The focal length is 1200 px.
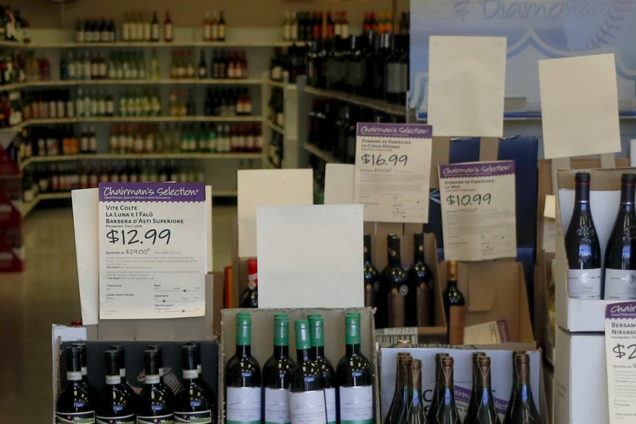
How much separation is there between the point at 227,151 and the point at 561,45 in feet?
33.9

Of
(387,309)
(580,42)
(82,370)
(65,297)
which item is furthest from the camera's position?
(65,297)

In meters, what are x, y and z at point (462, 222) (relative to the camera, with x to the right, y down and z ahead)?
(0.36, 0.03, 3.06)

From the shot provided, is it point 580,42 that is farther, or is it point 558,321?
point 580,42

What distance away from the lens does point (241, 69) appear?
14.6 metres

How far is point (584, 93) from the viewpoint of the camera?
2.95m

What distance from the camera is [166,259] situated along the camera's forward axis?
2315mm

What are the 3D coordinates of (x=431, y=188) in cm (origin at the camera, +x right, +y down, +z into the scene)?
(36, -7, 386)

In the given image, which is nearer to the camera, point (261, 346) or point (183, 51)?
point (261, 346)

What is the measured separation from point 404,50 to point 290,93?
4035mm

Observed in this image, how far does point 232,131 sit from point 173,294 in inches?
495

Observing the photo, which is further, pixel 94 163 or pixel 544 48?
pixel 94 163

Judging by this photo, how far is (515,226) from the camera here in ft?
10.2

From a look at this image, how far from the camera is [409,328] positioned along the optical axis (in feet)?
9.01

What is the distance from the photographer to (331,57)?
8.54m

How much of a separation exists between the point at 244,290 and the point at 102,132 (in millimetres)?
12249

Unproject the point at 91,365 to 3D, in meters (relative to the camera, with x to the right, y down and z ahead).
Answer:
(-0.43, 0.29, 2.24)

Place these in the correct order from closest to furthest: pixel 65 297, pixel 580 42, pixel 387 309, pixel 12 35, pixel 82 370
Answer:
pixel 82 370, pixel 387 309, pixel 580 42, pixel 65 297, pixel 12 35

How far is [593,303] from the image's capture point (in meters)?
2.10

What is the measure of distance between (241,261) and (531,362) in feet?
3.43

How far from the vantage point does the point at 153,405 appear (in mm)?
2145

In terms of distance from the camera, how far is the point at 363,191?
321 cm

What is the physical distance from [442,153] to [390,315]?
0.52 m
